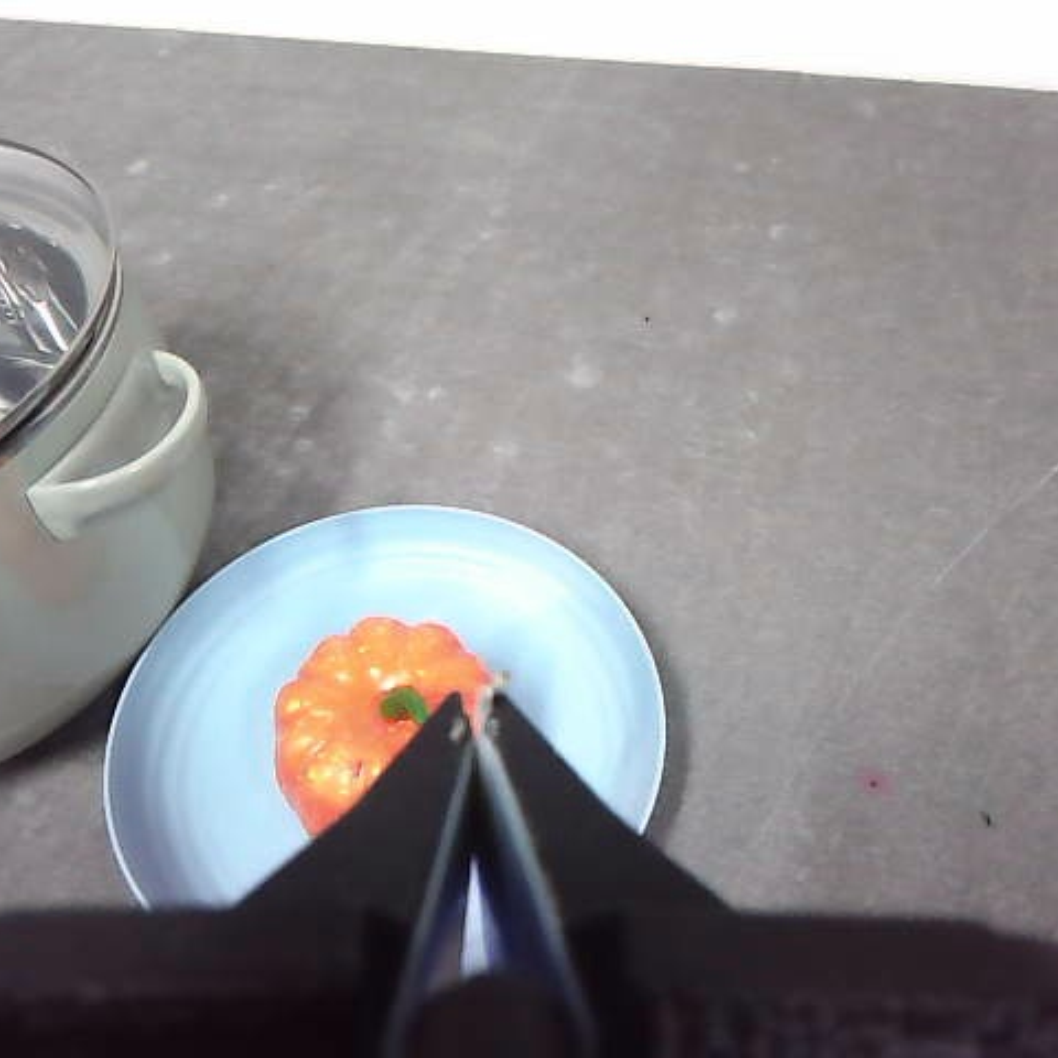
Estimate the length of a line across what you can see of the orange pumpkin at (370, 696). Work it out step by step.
True size ≈ 7.3 cm
Edges: (279, 770), (450, 632)
Size in the image = √((450 − 279)² + (770 − 632)²) = 220 px
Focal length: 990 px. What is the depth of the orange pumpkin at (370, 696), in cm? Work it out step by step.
Depth = focal length × true size / size in the image = 990 × 7.3 / 220 = 32.9 cm
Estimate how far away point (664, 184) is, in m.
0.616
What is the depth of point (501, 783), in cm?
10.1
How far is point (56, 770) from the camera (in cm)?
38.3
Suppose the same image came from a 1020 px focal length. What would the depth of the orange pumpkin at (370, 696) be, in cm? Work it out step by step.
Depth = focal length × true size / size in the image = 1020 × 7.3 / 220 = 33.8 cm
